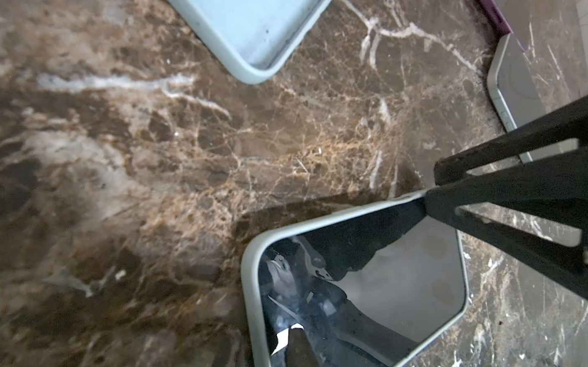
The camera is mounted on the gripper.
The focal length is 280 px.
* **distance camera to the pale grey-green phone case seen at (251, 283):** 9.7 centimetres
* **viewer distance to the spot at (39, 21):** 7.6 centimetres
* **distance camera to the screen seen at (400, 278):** 15.1 centimetres
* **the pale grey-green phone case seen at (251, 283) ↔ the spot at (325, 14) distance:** 13.0 centimetres
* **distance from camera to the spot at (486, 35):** 27.0 centimetres
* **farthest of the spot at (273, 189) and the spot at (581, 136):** the spot at (581, 136)
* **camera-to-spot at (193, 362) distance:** 9.3 centimetres
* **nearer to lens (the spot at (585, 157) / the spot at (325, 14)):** the spot at (585, 157)
